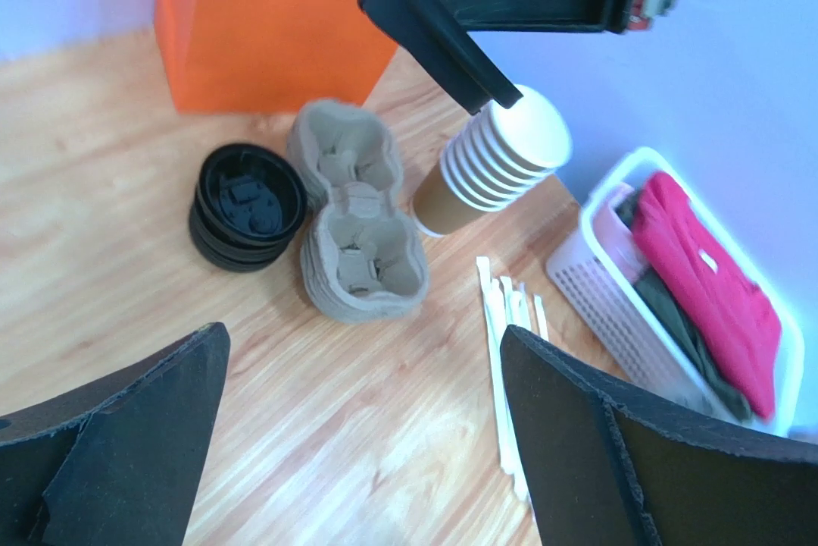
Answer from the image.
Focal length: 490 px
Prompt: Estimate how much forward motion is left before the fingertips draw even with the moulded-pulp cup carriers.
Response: ~251 millimetres

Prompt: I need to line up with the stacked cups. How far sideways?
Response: 115 millimetres to the right

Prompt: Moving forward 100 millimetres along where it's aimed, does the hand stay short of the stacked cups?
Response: Yes

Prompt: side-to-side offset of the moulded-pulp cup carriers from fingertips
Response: 8 millimetres to the left

